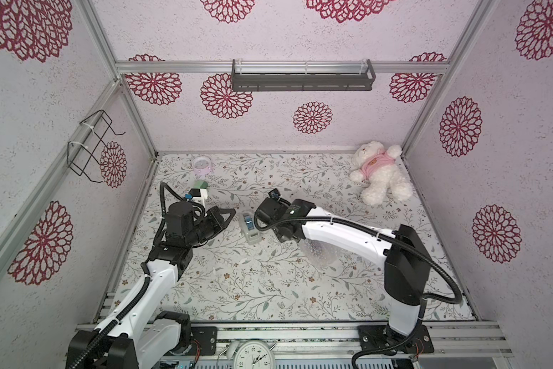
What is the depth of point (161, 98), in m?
1.059
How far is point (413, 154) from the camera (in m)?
1.230
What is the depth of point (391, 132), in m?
1.205
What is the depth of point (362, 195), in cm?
102.1
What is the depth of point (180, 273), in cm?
60.4
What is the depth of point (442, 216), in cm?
103.6
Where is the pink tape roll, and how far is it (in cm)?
(203, 167), 115.1 cm
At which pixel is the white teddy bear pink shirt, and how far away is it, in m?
(376, 166), 1.070 m
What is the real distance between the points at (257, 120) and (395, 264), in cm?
84.0
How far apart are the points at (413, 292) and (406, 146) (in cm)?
92.3
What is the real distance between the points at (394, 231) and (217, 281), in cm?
59.4
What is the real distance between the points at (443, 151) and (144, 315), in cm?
110.4
